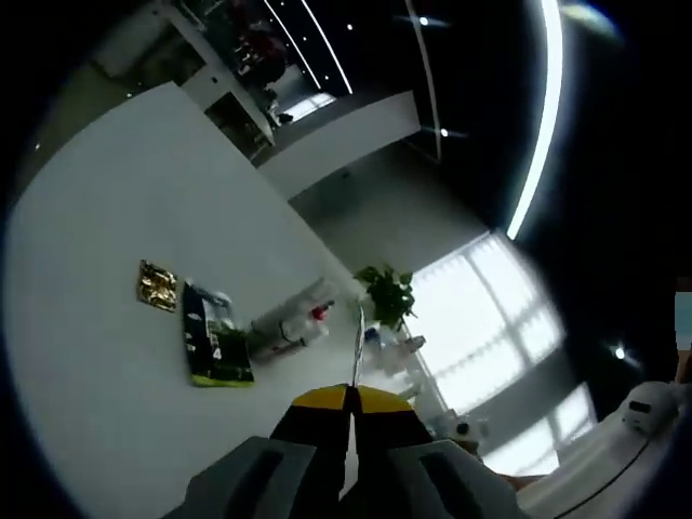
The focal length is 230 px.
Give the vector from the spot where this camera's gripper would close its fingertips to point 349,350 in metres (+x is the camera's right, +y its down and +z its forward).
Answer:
(-0.015, 0.205, 0.700)

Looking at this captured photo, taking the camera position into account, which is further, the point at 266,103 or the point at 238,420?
the point at 266,103

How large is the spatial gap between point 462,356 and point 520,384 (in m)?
0.80

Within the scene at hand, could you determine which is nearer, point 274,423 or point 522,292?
point 274,423

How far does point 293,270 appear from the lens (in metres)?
0.73

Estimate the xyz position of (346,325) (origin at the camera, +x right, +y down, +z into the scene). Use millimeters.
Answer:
(-35, 188, 970)

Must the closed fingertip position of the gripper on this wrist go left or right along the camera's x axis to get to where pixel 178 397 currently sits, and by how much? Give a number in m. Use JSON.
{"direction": "left", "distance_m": 0.192}

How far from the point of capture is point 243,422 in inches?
9.37

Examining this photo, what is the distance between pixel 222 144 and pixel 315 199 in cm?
287.5

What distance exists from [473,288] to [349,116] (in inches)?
95.23

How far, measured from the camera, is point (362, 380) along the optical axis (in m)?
0.76

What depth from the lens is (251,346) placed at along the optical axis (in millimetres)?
327

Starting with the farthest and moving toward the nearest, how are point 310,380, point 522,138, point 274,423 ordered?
point 522,138 > point 310,380 > point 274,423

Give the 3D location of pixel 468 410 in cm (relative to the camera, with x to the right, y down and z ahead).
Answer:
(119.8, 134.5, 191.0)

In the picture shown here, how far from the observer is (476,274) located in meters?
2.40

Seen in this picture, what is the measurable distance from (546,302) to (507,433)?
1557mm

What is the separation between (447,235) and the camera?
8.666ft

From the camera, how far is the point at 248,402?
26.8cm

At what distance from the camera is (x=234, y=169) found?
0.65 metres

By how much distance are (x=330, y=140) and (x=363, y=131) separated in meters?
0.42

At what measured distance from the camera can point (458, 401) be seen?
198.6 centimetres

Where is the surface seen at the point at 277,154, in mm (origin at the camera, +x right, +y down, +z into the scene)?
(-881, -1461, 2203)

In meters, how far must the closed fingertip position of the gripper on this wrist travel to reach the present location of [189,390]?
0.21

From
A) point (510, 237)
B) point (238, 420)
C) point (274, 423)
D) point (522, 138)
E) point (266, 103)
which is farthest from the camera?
point (266, 103)

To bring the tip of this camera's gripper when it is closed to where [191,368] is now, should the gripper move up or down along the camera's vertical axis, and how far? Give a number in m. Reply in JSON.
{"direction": "down", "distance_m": 0.051}

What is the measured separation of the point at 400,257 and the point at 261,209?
218.7cm
